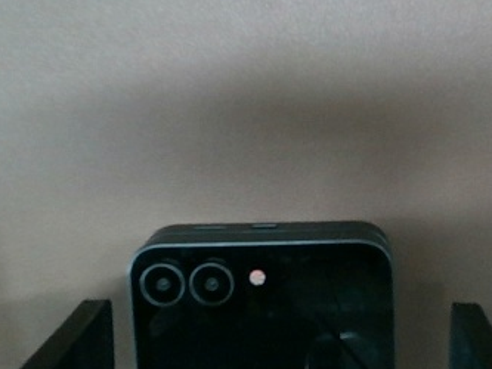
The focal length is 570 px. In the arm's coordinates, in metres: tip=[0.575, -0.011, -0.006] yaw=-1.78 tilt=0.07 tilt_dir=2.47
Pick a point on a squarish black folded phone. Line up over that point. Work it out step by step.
Squarish black folded phone: pixel (263, 331)
Going straight down, the gripper lands at: (283, 315)
Error right in the image ≈ -0.004 m
Error up in the image ≈ 0.002 m
Image right, in the arm's axes = (cos(yaw), sin(yaw)) = (cos(-1.78), sin(-1.78)) = (-0.208, -0.978)
Image up, in the arm's axes = (-sin(yaw), cos(yaw)) = (0.978, -0.208)
Move = error right · image right + error up · image up = -0.004 · (-0.208, -0.978) + 0.002 · (0.978, -0.208) = (0.003, 0.003) m
Target = tip + move = (0.575, -0.011) + (0.003, 0.003) = (0.578, -0.008) m
Length of the move = √(0.003² + 0.003²) = 0.004 m
Lined up before the move (within 0.02 m)? 0.004 < 0.02, so yes
